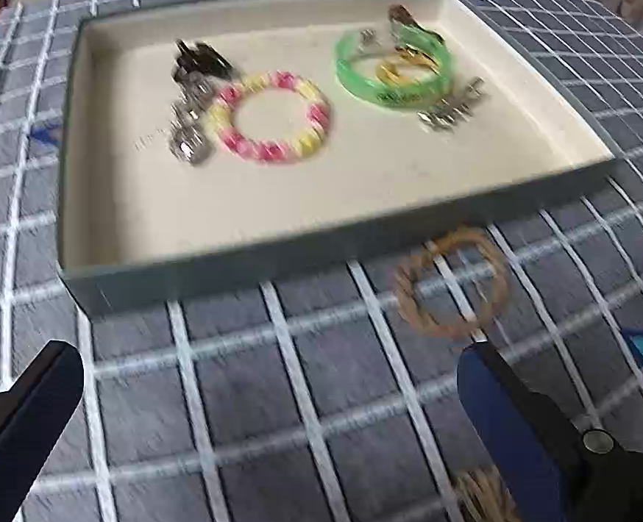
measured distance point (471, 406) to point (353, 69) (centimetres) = 23.6
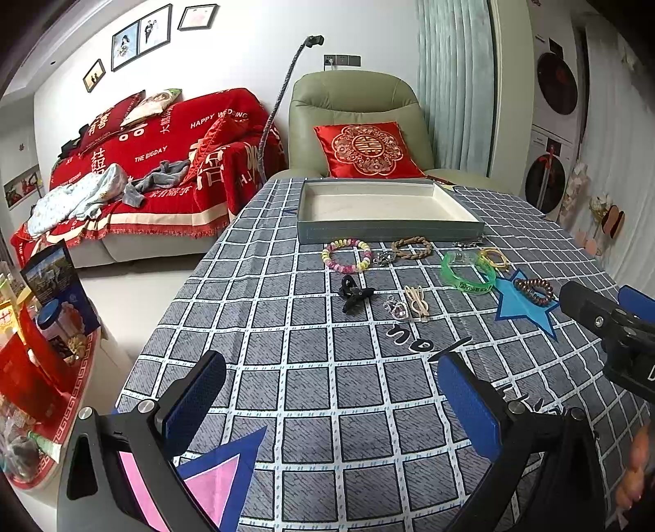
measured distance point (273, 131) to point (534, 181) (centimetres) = 179.9
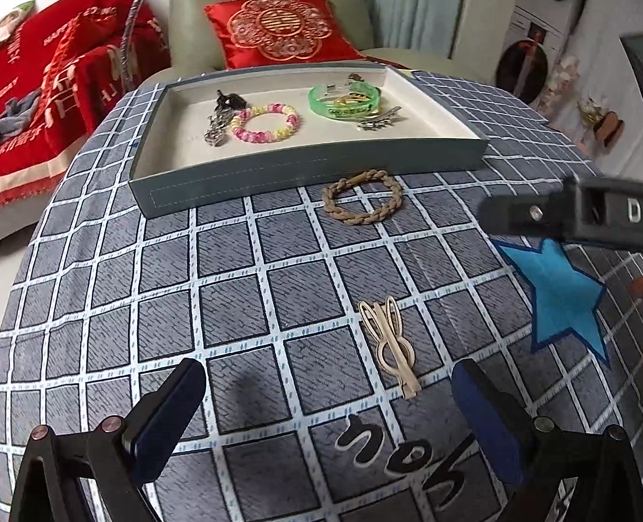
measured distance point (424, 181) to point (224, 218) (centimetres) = 15.7
